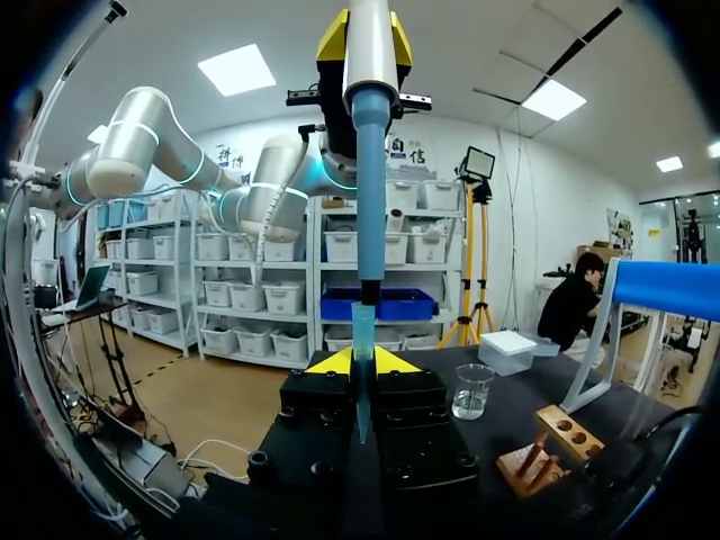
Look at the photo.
point (501, 125) observed depth = 2.2m
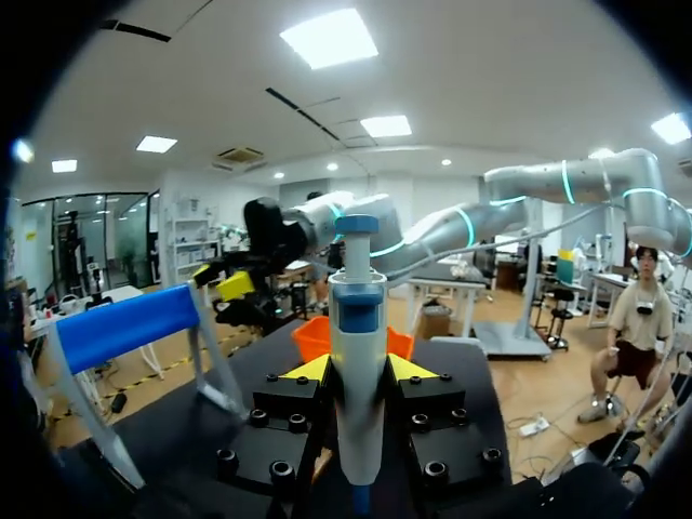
point (169, 199) observed depth = 3.1m
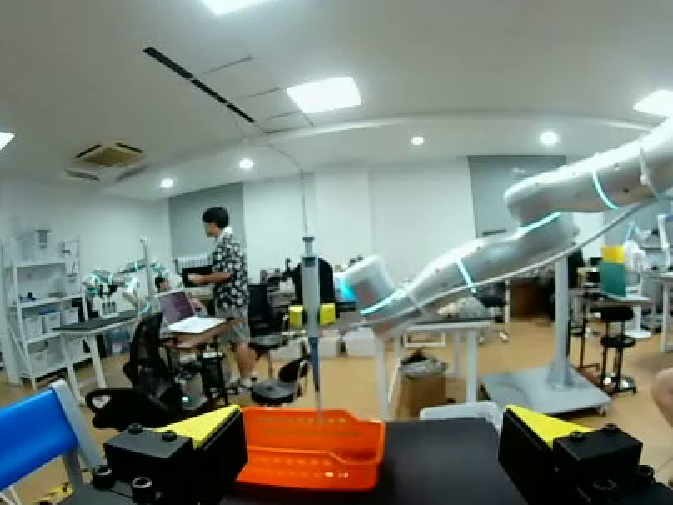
point (350, 95) observed depth = 3.1m
